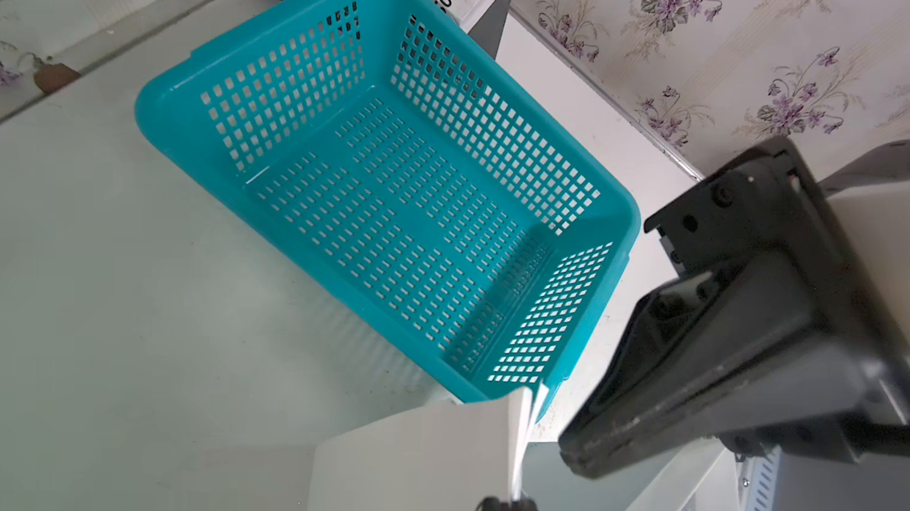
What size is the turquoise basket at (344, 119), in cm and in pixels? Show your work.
Real size ≈ 35.7 cm
Edge pixels: (238, 26), (593, 327)
Apparent size = sqrt((593 - 238)^2 + (327 - 26)^2) = 465 px
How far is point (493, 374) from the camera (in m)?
0.396
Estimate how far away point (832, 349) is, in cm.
11.3
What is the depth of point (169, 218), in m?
0.347
